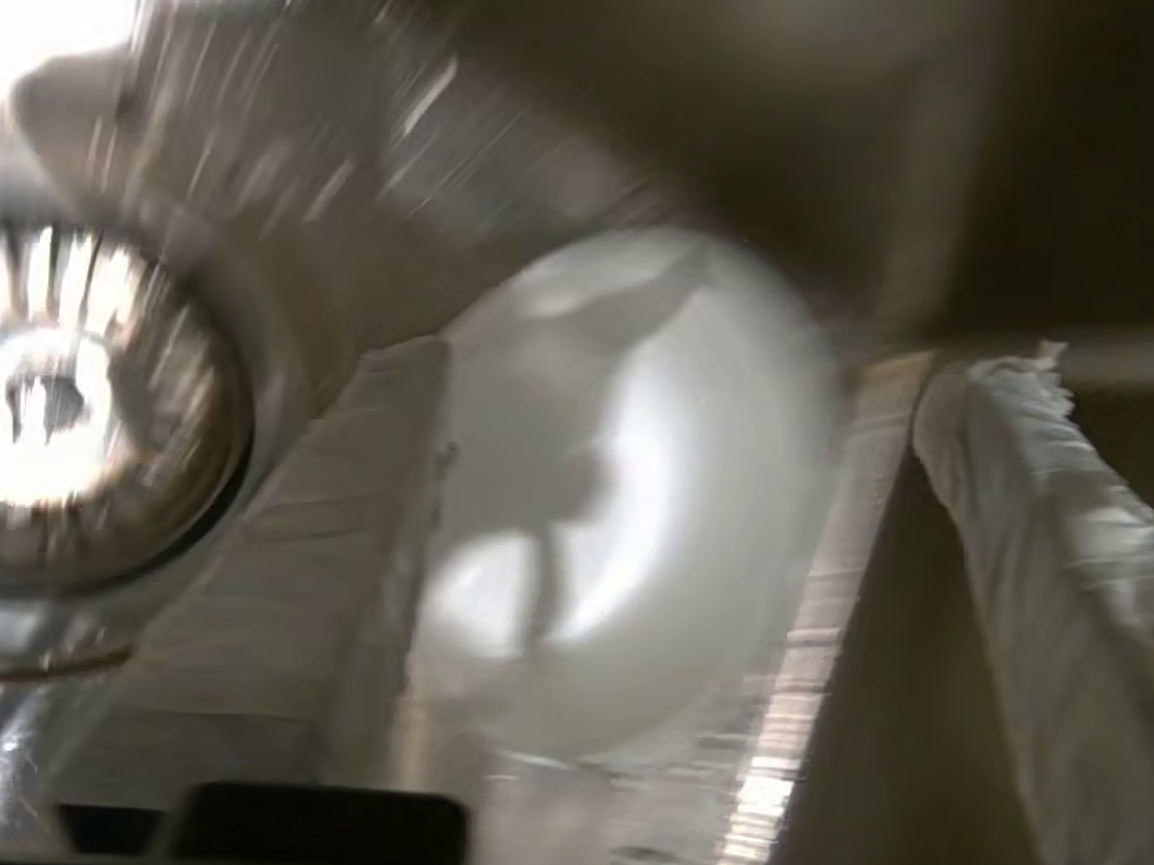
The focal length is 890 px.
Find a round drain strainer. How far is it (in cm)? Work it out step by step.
Location: (19, 393)
Edges: (19, 228), (19, 584)
Apparent size = 584 - 228 = 356 px
Physical size ≈ 8.0 cm
Depth = focal length · physical size / apparent size = 890 · 8.0 / 356 = 20.0 cm
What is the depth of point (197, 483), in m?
0.217
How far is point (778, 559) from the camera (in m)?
0.300
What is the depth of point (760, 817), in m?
0.301
